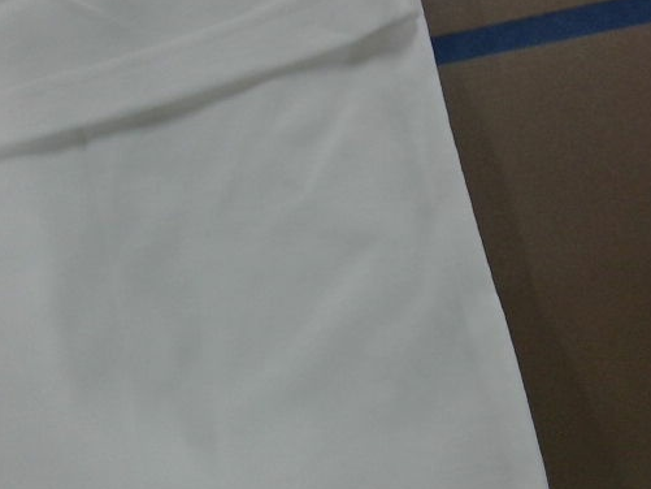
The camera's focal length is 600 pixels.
Say how far pixel (99, 267) is from pixel (403, 415). I need it in mm.
Answer: 117 millimetres
Range to pixel (403, 415)? I need it in mm.
Answer: 193 millimetres
Looking at this photo, what's the depth of pixel (329, 403)? I need it in mm.
Answer: 197 millimetres
Does pixel (60, 472) fall at a range of less than 360 millimetres from the camera? (yes/no)
Answer: yes
